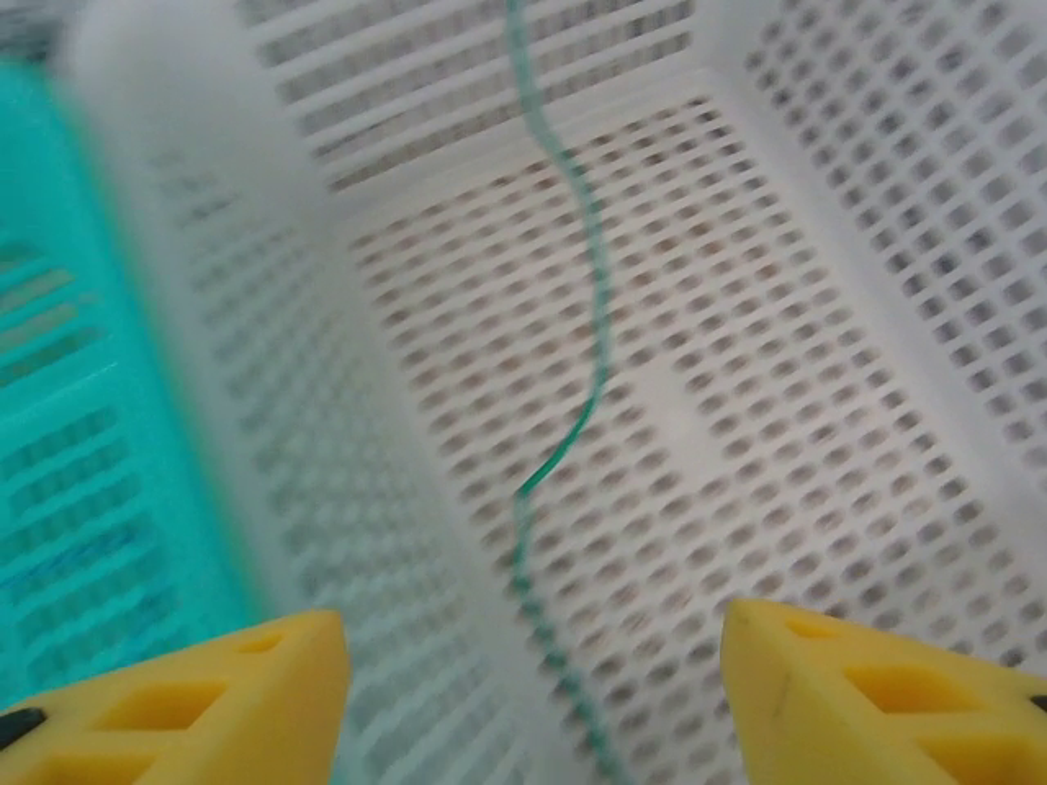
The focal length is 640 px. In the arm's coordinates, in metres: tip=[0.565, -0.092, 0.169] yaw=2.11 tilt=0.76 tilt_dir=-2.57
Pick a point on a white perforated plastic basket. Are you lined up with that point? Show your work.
White perforated plastic basket: at (815, 434)
Going straight down, the gripper lands at: (546, 615)
Offset right in the picture: about 0.104 m
Offset up in the picture: about 0.063 m
Picture right, in the arm's axes = (cos(yaw), sin(yaw)) = (cos(2.11), sin(2.11)) = (-0.513, 0.858)
Picture up, in the arm's axes = (-sin(yaw), cos(yaw)) = (-0.858, -0.513)
Move = offset right * picture right + offset up * picture up = 0.104 * (-0.513, 0.858) + 0.063 * (-0.858, -0.513) = (-0.107, 0.057) m
New position = tip + move = (0.565, -0.092) + (-0.107, 0.057) = (0.458, -0.035) m
Length of the move = sqrt((-0.107)^2 + 0.057^2) = 0.121 m
Lined up (within 0.02 m)? 0.121 >= 0.02, so no
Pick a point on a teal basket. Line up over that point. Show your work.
Teal basket: at (118, 565)
Going straight down, the gripper lands at: (546, 615)
Offset right in the picture: about -0.153 m
Offset up in the picture: about 0.019 m
Picture right, in the arm's axes = (cos(yaw), sin(yaw)) = (cos(2.11), sin(2.11)) = (-0.513, 0.858)
Picture up, in the arm's axes = (-sin(yaw), cos(yaw)) = (-0.858, -0.513)
Move = offset right * picture right + offset up * picture up = -0.153 * (-0.513, 0.858) + 0.019 * (-0.858, -0.513) = (0.062, -0.141) m
New position = tip + move = (0.565, -0.092) + (0.062, -0.141) = (0.627, -0.233) m
Length of the move = sqrt(0.062^2 + (-0.141)^2) = 0.154 m
Already lined up (within 0.02 m)? 0.154 >= 0.02, so no
